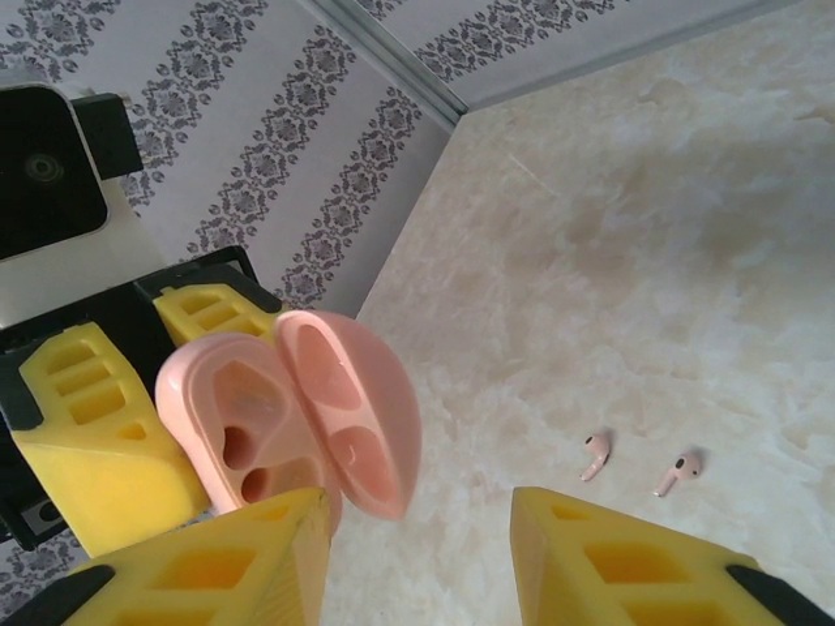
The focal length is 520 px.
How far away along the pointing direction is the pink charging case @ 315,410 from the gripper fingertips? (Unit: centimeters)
1.8 centimetres
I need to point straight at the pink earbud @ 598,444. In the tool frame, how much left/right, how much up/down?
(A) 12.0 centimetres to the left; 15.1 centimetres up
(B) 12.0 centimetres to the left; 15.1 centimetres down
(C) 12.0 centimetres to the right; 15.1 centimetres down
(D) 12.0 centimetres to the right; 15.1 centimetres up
C
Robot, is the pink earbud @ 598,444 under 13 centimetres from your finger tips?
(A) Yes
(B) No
B
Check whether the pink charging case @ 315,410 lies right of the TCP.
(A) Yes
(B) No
B
